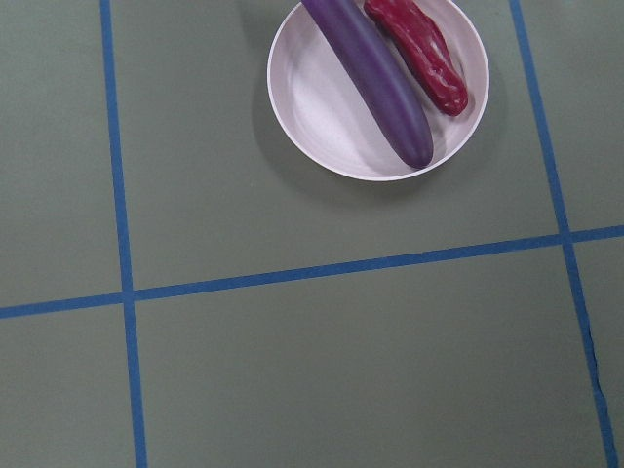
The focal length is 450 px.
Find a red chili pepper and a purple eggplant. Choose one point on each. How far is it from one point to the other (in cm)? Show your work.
Red chili pepper: at (416, 36), depth: about 40.1 cm
Purple eggplant: at (352, 34), depth: about 38.7 cm
Gap across the image: about 5.9 cm
Depth gap = 40.1 - 38.7 = 1.4 cm
Total distance = sqrt(gap across the image^2 + depth gap^2) = sqrt(5.9^2 + 1.4^2) = 6.1 cm
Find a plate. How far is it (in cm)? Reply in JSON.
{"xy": [319, 107], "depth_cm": 42.7}
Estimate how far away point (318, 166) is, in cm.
42.6
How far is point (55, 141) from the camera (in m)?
0.435
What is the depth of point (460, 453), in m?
0.391
